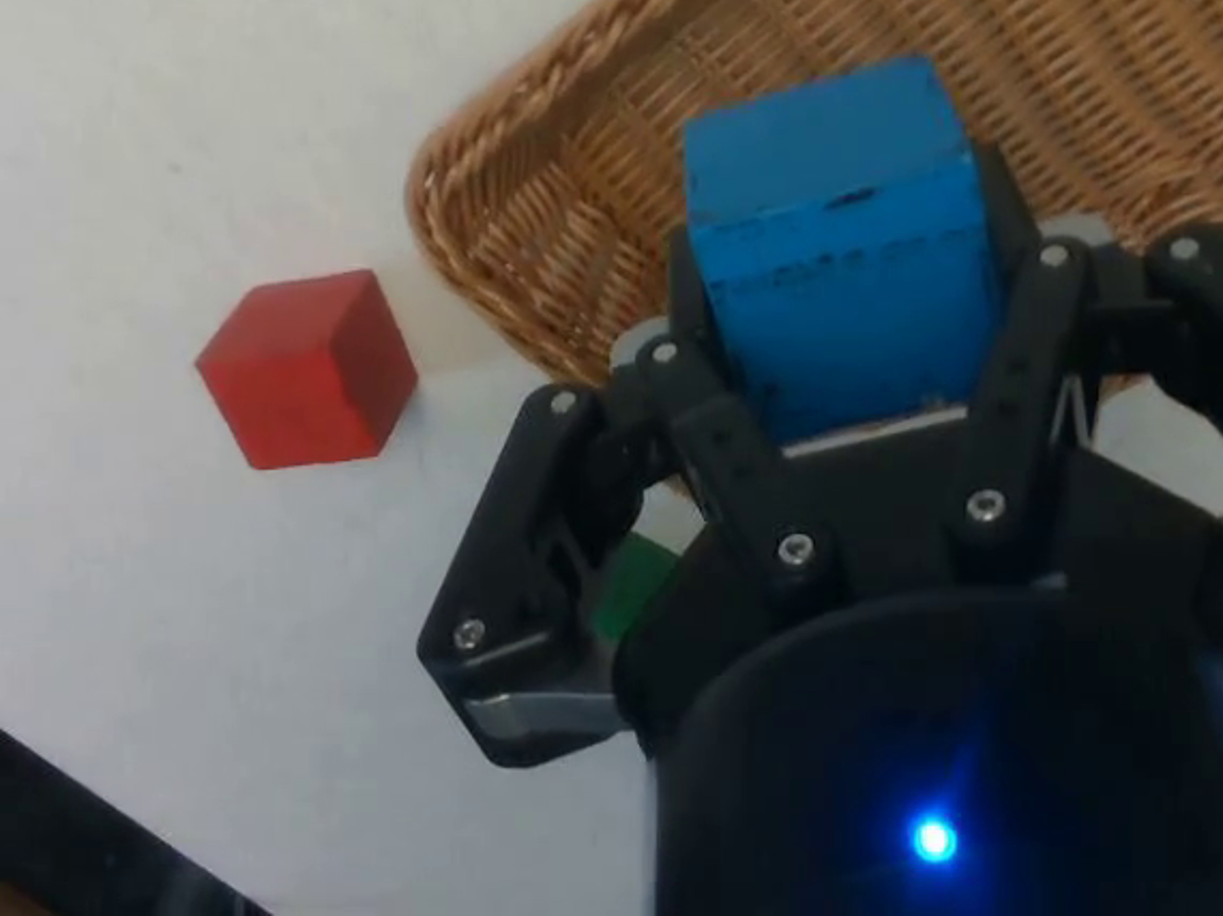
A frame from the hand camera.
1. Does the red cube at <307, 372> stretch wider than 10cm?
No.
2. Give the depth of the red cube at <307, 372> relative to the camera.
Approximately 43.7cm.
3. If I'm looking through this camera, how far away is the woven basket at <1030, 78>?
Approximately 39.0cm.
